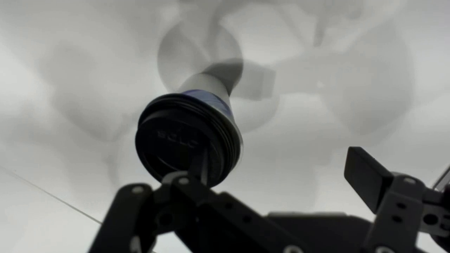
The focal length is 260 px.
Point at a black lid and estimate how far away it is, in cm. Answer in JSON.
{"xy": [183, 127], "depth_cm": 16.2}
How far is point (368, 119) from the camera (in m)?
0.288
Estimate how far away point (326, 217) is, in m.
0.095
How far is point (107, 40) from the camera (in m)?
0.242
